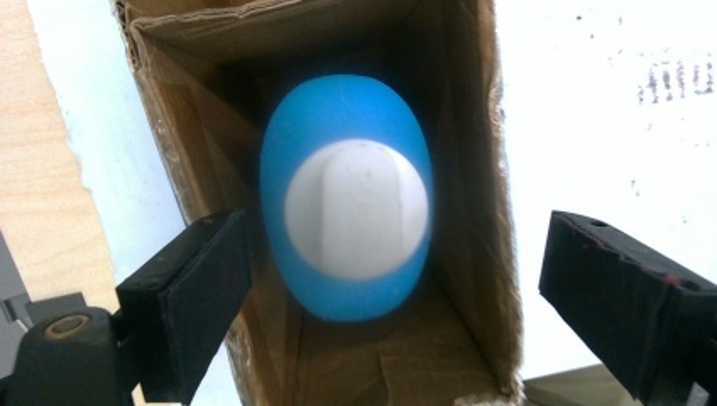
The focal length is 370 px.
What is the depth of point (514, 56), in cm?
26.6
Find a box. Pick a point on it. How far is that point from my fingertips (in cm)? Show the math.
Where the fingertips would meet: at (389, 228), depth ≈ 11.4 cm
Box: at (210, 88), depth ≈ 15.0 cm
Forward = object depth − fingertip depth = 15.0 − 11.4 = 3.6 cm
Right of the fingertips ≈ -7.0 cm
Down from the fingertips ≈ -5.5 cm
Total distance = √(forward² + right² + down²) = √(3.6² + (-7.0)² + (-5.5)²) = 9.6 cm
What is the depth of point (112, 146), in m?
0.263
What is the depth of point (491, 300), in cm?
13.3
